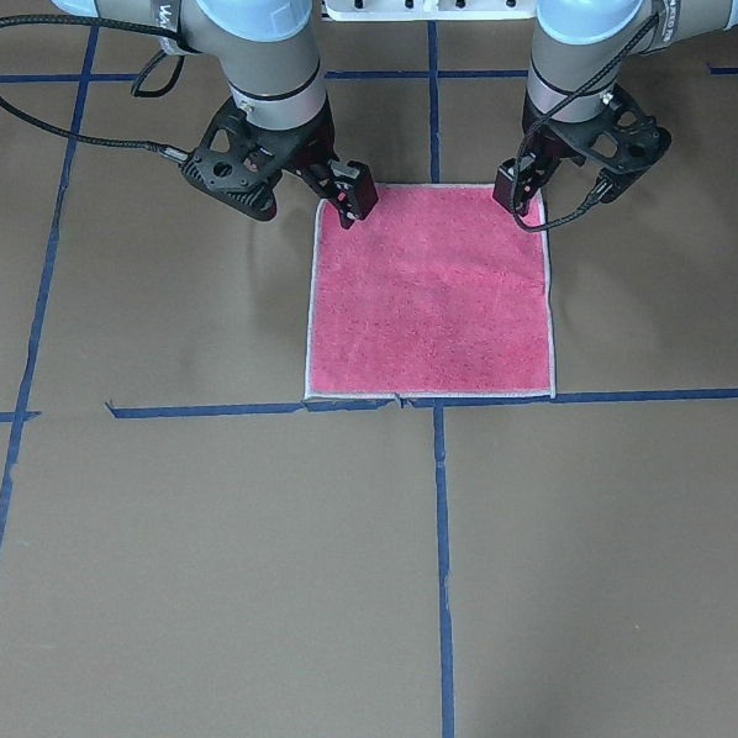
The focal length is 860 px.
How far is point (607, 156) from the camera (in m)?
0.743
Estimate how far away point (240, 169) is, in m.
0.684
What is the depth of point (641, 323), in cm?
88.0
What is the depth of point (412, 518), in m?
0.789
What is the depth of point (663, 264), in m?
0.907
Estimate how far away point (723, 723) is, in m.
0.725
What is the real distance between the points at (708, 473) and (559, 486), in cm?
14.5
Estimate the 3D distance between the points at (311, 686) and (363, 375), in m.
0.278
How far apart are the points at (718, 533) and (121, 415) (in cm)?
57.3
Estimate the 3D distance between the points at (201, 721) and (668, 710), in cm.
39.3
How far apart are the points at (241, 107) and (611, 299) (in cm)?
41.0
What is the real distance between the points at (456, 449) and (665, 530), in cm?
20.8
